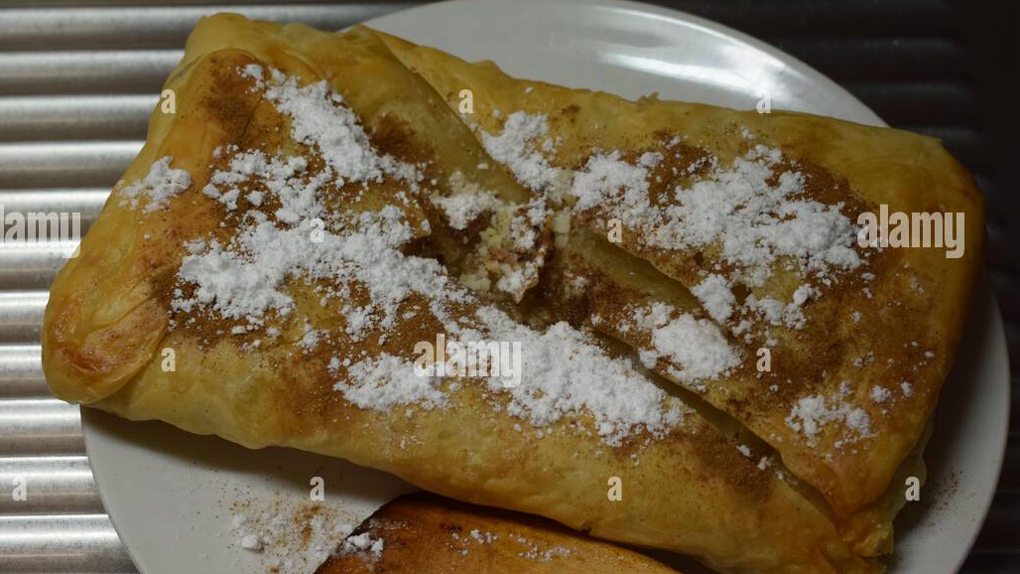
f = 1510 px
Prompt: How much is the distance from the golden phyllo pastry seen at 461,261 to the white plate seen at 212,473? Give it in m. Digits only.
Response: 0.087

